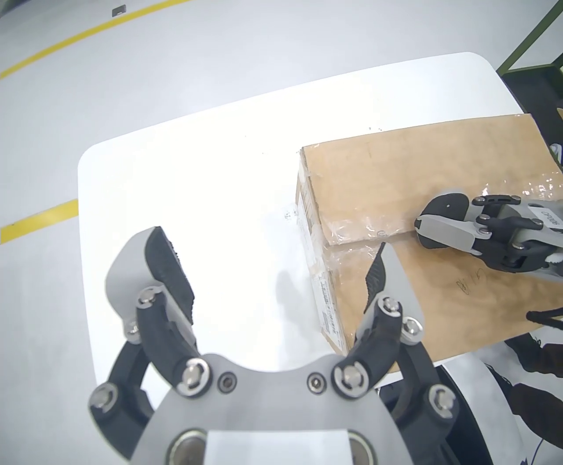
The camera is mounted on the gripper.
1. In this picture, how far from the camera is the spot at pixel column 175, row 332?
71 millimetres
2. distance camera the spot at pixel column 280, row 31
1263 millimetres
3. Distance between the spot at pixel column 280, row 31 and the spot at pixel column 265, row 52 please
205 millimetres
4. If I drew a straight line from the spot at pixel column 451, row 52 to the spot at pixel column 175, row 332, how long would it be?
2026 millimetres
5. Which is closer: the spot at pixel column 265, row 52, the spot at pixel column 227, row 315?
the spot at pixel column 227, row 315
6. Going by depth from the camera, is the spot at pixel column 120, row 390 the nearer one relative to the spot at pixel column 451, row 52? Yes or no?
yes
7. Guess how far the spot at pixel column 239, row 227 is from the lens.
388 millimetres
